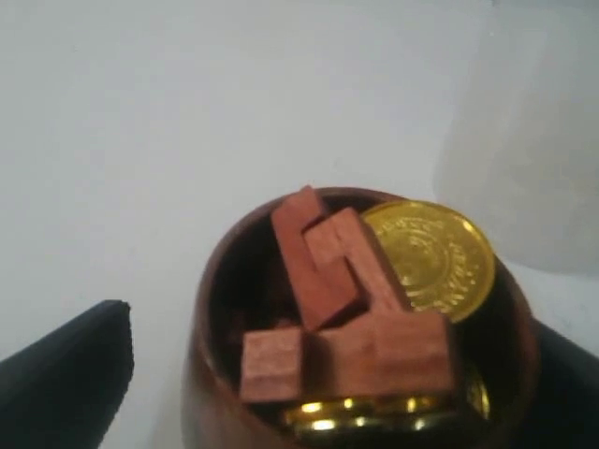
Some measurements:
- So how far is the spot at pixel [516, 230] from the spot at pixel [383, 142]?
(A) 45 mm (B) 98 mm (C) 144 mm (D) 67 mm
- (B) 98 mm
- Can you tell how far the spot at pixel [116, 193] is from the camera?
(A) 151 mm (B) 101 mm (C) 225 mm
- (C) 225 mm
- Quick one: depth of the spot at pixel [143, 39]?
(A) 236 mm (B) 357 mm
- (B) 357 mm
